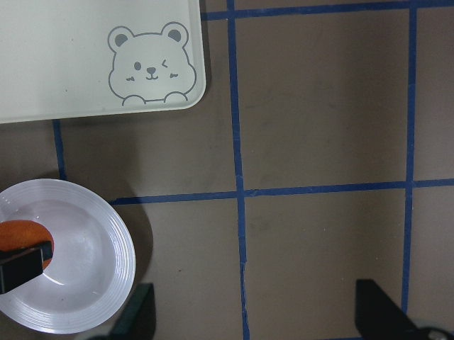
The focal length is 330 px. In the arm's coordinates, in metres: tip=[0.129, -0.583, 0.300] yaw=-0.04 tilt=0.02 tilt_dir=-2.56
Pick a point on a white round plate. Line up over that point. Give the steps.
White round plate: at (84, 286)
Going straight down, the gripper lands at: (241, 189)
Error right in the image ~ -0.229 m
Error up in the image ~ -0.138 m
Image right, in the arm's axes = (cos(yaw), sin(yaw)) = (cos(-0.04), sin(-0.04)) = (0.999, -0.040)
Image up, in the arm's axes = (-sin(yaw), cos(yaw)) = (0.040, 0.999)
Move = error right * image right + error up * image up = -0.229 * (0.999, -0.040) + (-0.138) * (0.040, 0.999) = (-0.234, -0.129) m
Goal = tip + move = (0.129, -0.583) + (-0.234, -0.129) = (-0.105, -0.712) m
Distance to move = sqrt((-0.234)**2 + (-0.129)**2) = 0.267 m
Lined up to begin with (within 0.02 m)? 0.267 >= 0.02, so no
